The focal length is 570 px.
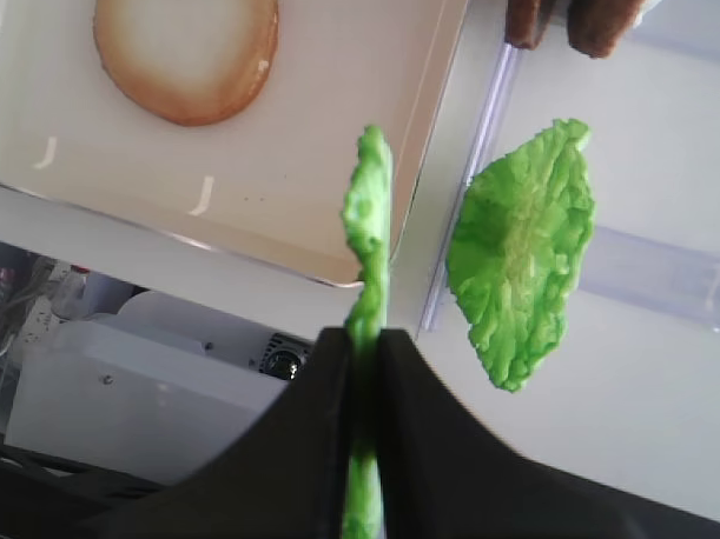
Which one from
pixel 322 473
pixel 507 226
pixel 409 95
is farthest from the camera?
pixel 409 95

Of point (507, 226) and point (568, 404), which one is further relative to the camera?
point (568, 404)

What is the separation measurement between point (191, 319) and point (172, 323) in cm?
2.5

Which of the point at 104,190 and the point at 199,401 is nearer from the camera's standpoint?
the point at 104,190

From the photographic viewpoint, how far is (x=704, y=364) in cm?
29.6

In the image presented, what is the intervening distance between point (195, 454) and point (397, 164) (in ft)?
1.336

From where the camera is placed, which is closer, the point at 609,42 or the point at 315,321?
the point at 609,42

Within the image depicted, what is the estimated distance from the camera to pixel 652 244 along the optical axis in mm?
290

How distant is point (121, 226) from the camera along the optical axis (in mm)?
317

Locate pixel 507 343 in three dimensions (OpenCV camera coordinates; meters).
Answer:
(0.060, 0.030, 0.237)

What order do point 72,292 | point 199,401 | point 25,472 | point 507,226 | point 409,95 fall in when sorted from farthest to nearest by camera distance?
1. point 72,292
2. point 199,401
3. point 25,472
4. point 409,95
5. point 507,226

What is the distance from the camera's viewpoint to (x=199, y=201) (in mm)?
312

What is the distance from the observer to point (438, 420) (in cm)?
8.3

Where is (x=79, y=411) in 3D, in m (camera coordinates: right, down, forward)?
(-0.276, 0.140, 0.580)

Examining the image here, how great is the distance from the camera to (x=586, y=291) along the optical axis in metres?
0.297

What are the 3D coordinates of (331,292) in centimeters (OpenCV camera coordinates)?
(-1.5, 1.2, 31.3)

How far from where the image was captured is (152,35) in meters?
0.287

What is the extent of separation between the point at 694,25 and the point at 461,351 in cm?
19.7

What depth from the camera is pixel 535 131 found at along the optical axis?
0.950 feet

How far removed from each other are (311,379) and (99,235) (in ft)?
0.871

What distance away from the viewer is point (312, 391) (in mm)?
92

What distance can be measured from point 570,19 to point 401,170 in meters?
0.102

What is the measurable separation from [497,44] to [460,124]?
0.043m
